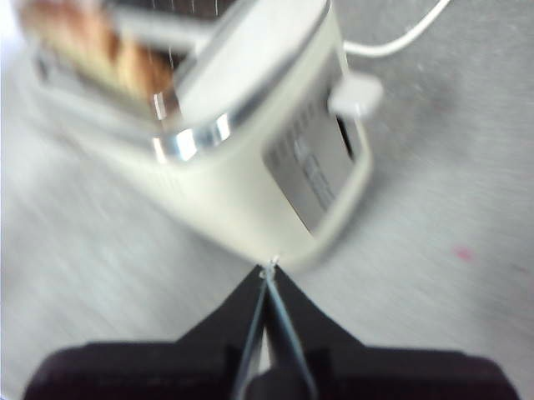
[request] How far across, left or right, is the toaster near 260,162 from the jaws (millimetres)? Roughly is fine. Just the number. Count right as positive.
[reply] -7
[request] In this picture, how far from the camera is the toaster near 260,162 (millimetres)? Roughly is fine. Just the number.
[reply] 213
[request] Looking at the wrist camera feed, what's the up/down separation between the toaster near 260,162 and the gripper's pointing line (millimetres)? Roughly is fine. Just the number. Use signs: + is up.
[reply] 14
